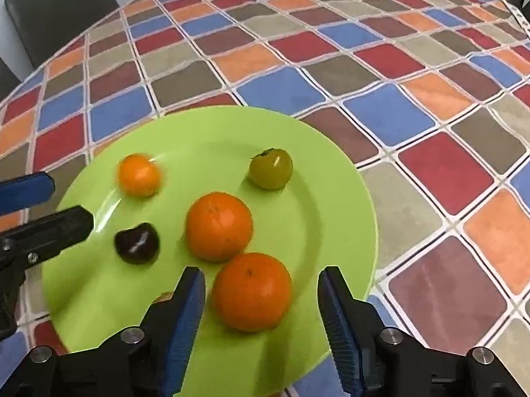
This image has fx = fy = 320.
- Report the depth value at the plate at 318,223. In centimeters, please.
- The range from the camera to the plate at 318,223 is 19.4 cm.
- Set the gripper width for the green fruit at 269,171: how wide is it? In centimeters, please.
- To fit around the green fruit at 269,171, the fingers should spread 2.9 cm.
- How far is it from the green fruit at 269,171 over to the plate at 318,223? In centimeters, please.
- The direct distance between the green fruit at 269,171 and the plate at 318,223 works out to 4.6 cm.
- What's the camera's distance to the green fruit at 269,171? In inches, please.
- The distance from the camera to the green fruit at 269,171 is 8.1 in.
